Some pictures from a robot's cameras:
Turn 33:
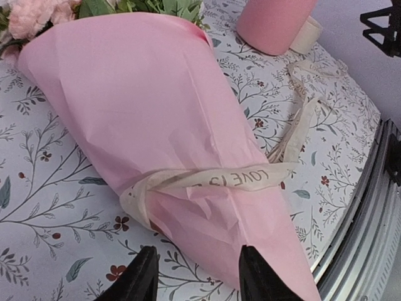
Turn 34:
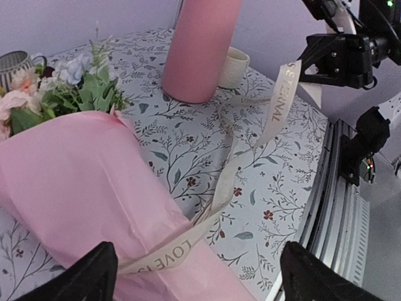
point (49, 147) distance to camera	19 centimeters
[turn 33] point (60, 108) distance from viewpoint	15 centimeters
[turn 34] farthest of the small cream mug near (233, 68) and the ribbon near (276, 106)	the small cream mug
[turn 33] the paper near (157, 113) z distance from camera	16 centimeters
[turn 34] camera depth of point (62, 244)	16 centimeters
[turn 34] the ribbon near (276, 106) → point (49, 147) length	26 centimeters
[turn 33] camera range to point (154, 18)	19 centimeters
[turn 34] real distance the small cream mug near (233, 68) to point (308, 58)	28 centimeters
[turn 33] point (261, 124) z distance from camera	28 centimeters
